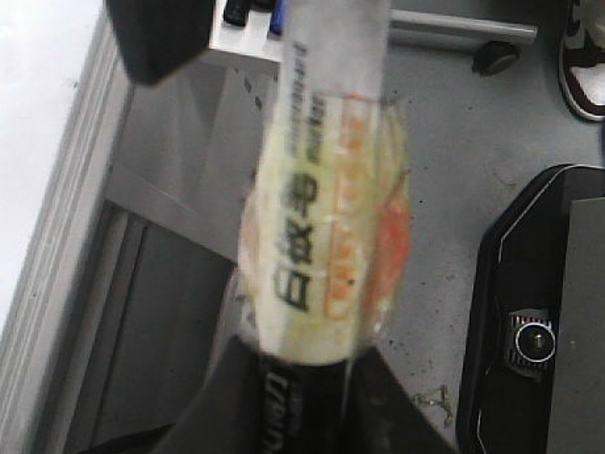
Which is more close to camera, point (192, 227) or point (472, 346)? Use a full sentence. Looking at point (192, 227) and point (472, 346), the camera sits closer to point (192, 227).
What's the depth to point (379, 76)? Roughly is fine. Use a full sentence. The camera sees point (379, 76) at a depth of 0.09 metres.
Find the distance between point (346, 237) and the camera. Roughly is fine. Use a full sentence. The camera is separated from point (346, 237) by 0.09 metres.
